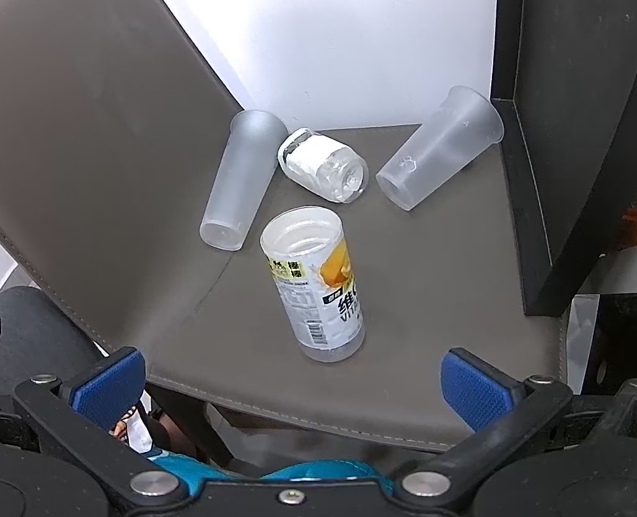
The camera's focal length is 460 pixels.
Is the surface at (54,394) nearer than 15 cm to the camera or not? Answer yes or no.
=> Yes.
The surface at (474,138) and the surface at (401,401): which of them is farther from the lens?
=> The surface at (474,138).
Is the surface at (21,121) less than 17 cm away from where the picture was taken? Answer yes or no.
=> No.
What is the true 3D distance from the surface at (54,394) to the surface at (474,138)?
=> 41.0 cm.
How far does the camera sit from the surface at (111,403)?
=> 10.1 cm.
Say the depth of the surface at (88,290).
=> 36.5 cm.
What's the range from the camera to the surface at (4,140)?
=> 30.0 cm.
